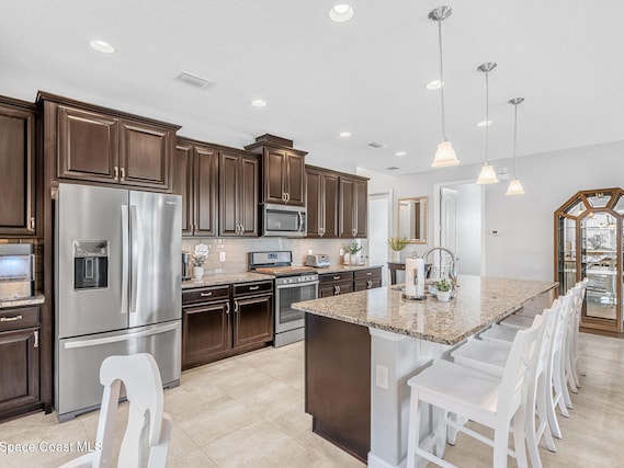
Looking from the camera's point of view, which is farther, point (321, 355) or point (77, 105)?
point (77, 105)

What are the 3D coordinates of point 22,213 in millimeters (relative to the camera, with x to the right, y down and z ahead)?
(-2313, -166, 2614)

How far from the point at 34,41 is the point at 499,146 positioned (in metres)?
5.36

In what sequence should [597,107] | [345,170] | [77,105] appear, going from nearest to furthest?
[77,105], [597,107], [345,170]

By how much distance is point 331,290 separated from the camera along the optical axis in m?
4.81

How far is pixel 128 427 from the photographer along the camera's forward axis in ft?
3.10

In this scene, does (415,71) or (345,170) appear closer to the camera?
(415,71)

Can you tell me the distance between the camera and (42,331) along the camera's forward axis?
2.52m

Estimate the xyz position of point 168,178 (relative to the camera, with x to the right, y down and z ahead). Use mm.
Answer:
(-1383, -537, 3177)

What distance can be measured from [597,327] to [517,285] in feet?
8.31

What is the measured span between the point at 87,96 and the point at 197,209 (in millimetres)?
1474

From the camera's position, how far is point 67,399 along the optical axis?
8.10 ft

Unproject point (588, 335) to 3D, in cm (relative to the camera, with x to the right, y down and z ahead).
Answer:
(382, 141, 470)

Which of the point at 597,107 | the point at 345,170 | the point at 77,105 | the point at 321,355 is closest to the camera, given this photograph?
the point at 321,355

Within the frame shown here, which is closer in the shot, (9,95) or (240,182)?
(9,95)

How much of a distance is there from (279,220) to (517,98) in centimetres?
292

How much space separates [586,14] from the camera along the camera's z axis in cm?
205

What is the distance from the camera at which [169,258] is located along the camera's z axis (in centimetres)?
297

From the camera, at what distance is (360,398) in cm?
203

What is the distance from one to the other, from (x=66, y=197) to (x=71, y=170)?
1.08 feet

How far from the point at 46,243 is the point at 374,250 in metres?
6.44

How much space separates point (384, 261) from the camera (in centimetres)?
778

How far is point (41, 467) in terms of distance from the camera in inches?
77.8
